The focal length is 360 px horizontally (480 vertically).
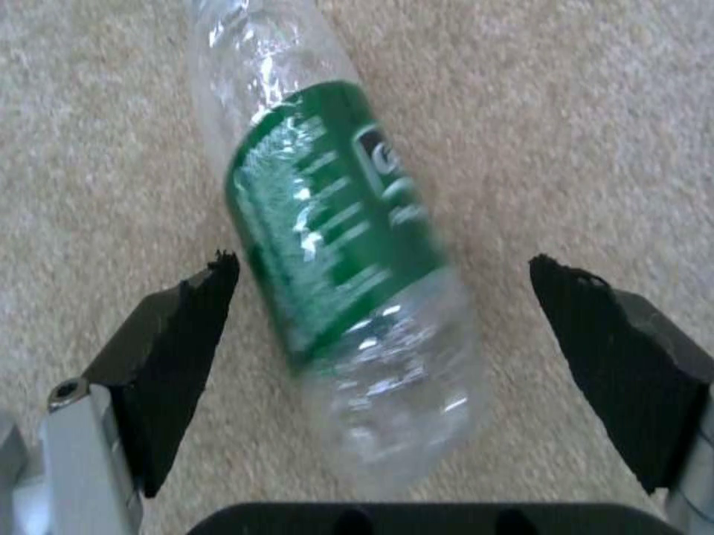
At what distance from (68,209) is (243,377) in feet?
0.323

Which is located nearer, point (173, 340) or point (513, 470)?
point (173, 340)

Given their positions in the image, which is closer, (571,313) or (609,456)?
(571,313)

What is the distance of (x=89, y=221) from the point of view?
0.535ft

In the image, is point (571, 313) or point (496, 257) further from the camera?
point (496, 257)

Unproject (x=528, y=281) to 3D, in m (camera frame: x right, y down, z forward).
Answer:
(0.076, 0.005, 0.162)

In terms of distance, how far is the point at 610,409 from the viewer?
91 mm

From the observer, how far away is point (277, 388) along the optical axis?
0.157 metres

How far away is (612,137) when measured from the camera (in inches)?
6.61

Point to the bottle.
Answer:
(342, 253)

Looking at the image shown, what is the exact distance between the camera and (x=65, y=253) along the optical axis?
162 mm

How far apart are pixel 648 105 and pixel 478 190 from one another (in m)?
0.087

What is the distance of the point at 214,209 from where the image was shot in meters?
0.164

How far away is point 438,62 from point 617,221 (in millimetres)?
98

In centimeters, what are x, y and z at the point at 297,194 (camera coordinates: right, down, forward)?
(-2.0, -1.8, 11.7)

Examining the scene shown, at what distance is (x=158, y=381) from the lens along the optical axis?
0.079m

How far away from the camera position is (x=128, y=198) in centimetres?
16.4
